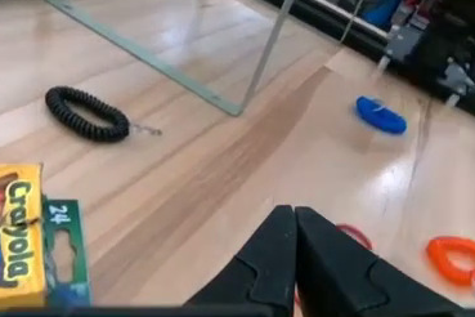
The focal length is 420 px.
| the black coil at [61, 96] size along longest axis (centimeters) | 6.1 |
